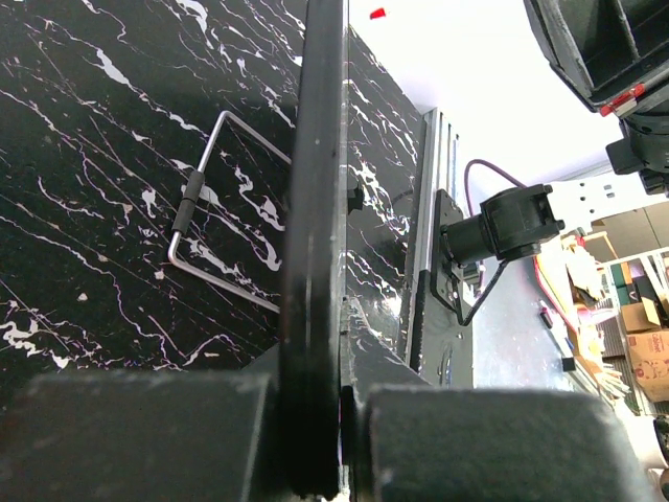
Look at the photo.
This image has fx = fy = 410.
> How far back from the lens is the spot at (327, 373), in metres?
0.07 metres
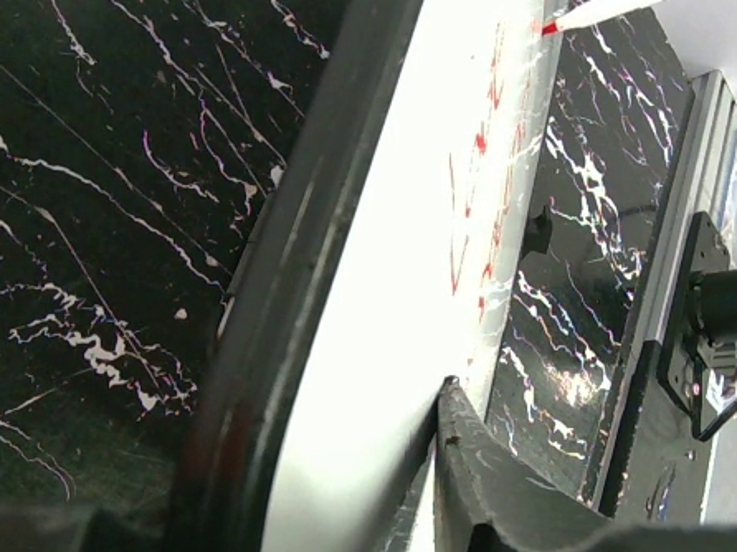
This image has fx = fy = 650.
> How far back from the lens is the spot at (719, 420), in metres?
0.55 metres
